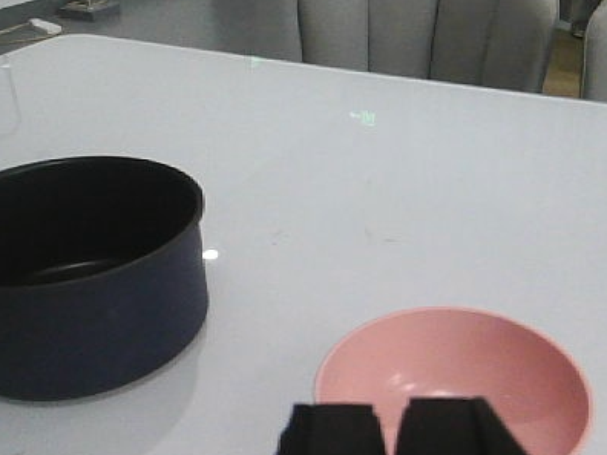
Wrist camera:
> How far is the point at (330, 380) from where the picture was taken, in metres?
Estimated at 0.369m.
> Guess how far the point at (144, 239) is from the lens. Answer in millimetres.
Maybe 571mm.
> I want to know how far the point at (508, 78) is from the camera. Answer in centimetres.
I'd say 126.9cm.
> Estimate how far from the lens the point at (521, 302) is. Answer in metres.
Depth: 0.517m.
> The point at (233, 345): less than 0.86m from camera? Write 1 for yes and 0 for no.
1
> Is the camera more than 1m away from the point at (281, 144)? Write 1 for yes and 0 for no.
0
